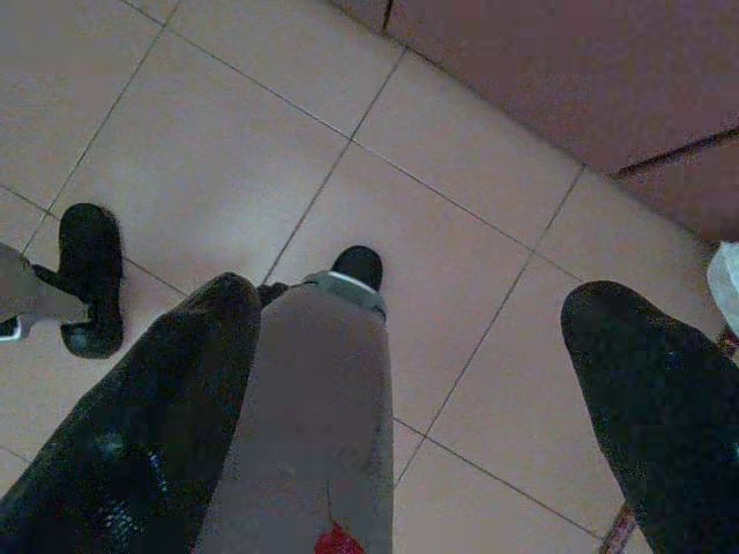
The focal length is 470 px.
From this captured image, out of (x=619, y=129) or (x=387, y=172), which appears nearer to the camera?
(x=619, y=129)

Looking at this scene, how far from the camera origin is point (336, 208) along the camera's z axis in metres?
0.61

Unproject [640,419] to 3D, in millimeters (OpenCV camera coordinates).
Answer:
(42, 23, 72)

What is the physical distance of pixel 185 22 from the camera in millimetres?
592

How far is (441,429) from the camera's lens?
628mm

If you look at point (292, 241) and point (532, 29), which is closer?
point (532, 29)

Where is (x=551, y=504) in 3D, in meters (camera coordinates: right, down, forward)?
(0.251, 0.324, 0.636)

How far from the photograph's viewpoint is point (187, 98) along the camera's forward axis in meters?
0.59

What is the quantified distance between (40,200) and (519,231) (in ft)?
2.03

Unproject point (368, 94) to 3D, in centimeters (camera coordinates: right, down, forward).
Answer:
(0.0, -22.7, 60.5)

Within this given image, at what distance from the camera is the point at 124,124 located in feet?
1.94

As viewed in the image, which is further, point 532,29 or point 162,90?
point 162,90

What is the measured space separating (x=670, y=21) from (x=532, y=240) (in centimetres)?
31.8

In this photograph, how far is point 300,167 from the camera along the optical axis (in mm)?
605

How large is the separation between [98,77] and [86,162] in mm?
107

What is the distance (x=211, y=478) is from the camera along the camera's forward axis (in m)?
0.08

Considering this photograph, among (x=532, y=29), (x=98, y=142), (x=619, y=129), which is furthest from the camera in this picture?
(x=98, y=142)

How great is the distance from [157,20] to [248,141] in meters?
0.19

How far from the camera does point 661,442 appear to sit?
0.221 ft

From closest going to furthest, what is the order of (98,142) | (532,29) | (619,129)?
(532,29)
(619,129)
(98,142)

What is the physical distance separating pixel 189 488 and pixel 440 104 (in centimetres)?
60.8

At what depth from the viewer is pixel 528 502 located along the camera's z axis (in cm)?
63.8

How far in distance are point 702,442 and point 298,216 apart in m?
0.57
